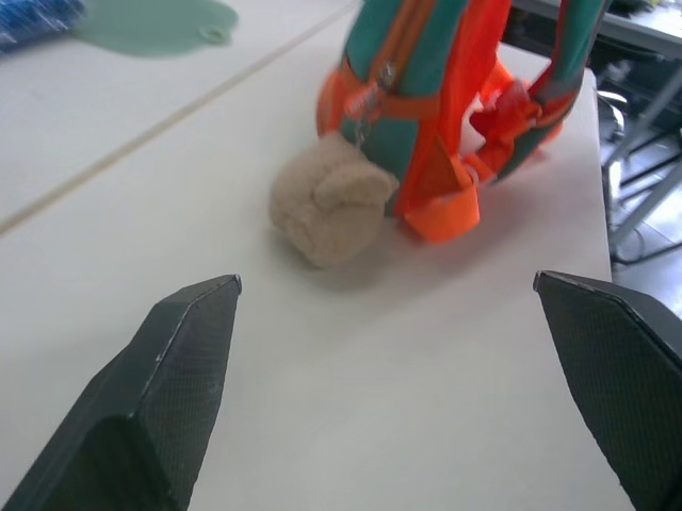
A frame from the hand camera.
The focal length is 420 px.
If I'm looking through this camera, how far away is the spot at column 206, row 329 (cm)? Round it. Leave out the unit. 8
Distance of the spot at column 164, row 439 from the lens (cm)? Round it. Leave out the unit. 6
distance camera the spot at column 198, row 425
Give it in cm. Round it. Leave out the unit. 7
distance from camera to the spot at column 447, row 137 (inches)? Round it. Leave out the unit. 10
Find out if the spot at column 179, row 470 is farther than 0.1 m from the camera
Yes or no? no
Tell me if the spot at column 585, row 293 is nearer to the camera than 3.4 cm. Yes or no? no
